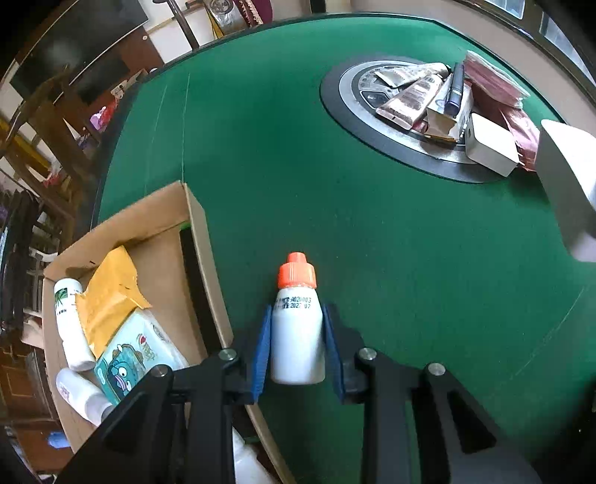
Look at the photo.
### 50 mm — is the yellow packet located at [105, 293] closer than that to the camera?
No

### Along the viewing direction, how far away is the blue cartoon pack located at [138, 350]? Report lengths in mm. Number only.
114

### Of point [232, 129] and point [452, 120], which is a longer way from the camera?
point [232, 129]

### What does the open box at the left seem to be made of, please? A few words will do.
Brown cardboard

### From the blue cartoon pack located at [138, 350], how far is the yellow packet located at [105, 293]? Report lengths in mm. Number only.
49

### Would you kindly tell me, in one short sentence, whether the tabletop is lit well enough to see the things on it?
Yes, the tabletop is lit well enough to see the things on it clearly.

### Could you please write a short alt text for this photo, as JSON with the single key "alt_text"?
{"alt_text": "A robot gripper around a small white bottle on a green table, beside an open box of assorted items."}

